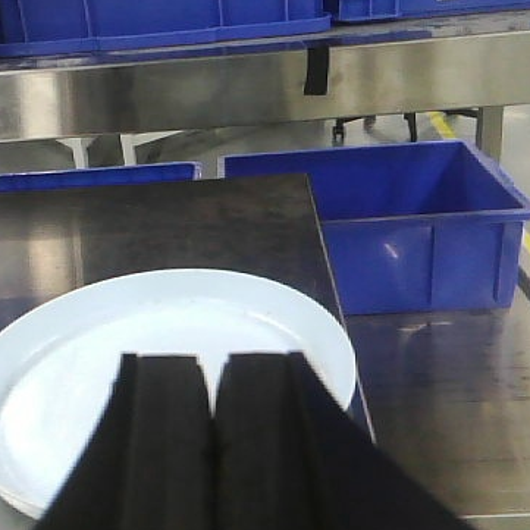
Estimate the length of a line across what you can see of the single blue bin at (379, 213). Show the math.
True size ≈ 28.8 cm
Edges: (376, 145), (384, 312)
Apparent size = sqrt((384 - 376)^2 + (312 - 145)^2) = 167 px
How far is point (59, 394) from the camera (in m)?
0.36
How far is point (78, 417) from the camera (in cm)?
34.4
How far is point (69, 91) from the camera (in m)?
0.59
